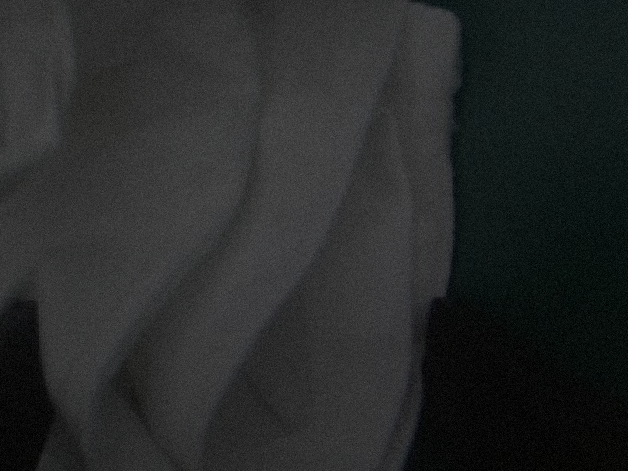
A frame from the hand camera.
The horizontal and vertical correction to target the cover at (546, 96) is 6 cm right and 5 cm up.
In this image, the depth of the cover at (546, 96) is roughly 11 cm.
